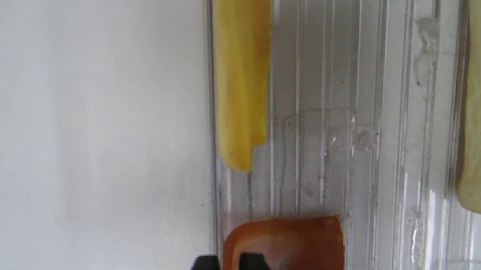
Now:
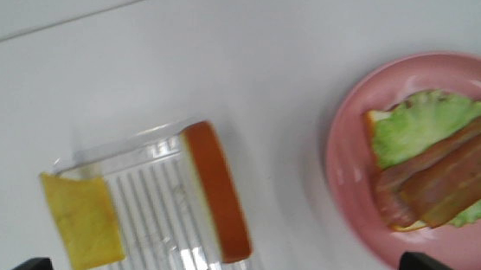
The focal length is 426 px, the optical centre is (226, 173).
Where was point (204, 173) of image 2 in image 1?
out of view
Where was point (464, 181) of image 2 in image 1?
out of view
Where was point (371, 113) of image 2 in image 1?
out of view
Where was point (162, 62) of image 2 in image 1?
out of view
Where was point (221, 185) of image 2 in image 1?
out of view
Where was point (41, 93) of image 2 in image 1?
out of view
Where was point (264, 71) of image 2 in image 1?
out of view
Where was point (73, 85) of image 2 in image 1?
out of view
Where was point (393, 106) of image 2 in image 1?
out of view
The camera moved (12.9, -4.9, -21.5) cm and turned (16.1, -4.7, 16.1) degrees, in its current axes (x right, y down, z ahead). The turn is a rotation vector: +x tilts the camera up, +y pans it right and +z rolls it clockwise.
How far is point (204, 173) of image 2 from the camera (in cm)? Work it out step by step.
Match in image 1: out of view, so can't triangulate
Depth by eye ≈ 26.5 cm
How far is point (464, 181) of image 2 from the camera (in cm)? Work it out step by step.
Match in image 1: out of view, so can't triangulate
Depth by eye ≈ 35.5 cm
